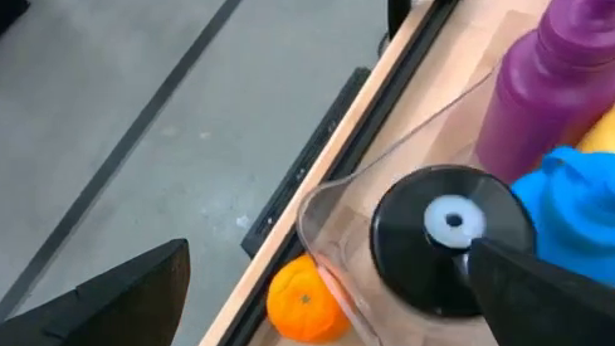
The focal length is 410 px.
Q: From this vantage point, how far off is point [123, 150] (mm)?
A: Depth: 1622 millimeters.
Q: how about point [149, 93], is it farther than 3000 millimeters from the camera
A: no
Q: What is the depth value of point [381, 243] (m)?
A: It's roughly 0.174 meters from the lens.
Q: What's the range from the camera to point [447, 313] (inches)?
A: It's roughly 6.2 inches from the lens.
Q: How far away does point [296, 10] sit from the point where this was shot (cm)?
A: Approximately 167.5 centimeters.
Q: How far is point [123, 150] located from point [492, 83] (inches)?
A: Approximately 59.9 inches.
